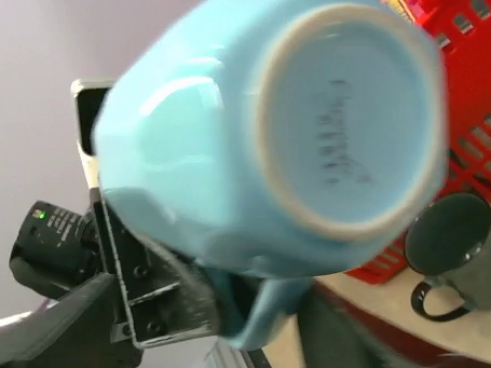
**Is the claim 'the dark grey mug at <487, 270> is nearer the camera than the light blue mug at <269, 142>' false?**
yes

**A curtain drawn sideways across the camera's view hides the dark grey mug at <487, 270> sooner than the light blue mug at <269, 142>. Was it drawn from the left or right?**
right

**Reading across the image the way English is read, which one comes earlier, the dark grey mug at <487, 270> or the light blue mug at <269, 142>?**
the light blue mug

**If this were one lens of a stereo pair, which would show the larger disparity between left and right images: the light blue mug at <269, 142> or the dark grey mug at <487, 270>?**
the light blue mug

